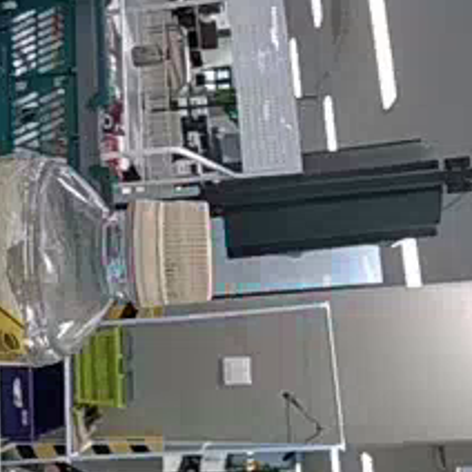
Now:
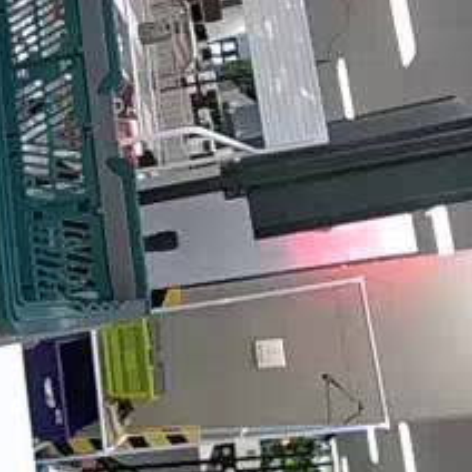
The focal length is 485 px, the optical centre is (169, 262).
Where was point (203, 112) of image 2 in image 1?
[192, 135]
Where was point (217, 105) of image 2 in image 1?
[206, 130]
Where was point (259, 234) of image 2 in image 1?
[232, 254]
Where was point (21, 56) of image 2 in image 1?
[19, 70]
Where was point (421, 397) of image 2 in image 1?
[378, 423]
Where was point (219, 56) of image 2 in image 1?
[212, 83]
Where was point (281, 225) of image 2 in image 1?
[254, 246]
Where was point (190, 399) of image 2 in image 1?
[156, 411]
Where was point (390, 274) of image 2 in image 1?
[356, 303]
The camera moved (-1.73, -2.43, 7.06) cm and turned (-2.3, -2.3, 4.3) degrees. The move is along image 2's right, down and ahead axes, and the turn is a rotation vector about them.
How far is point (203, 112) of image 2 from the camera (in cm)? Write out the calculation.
Match in image 1: (192, 135)
Lens distortion: small
Without the rotation = (192, 135) rotated by (2.3, 2.3, -4.3) degrees = (201, 112)
Parallax in x = 201 - 203 = -2 px, too small to triangulate
Depth by eye ≈ 890.8 cm
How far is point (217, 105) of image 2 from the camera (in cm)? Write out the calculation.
Match in image 1: (206, 130)
Lens distortion: small
Without the rotation = (206, 130) rotated by (2.3, 2.3, -4.3) degrees = (215, 105)
Parallax in x = 215 - 217 = -2 px, too small to triangulate
Depth by eye ≈ 886.2 cm
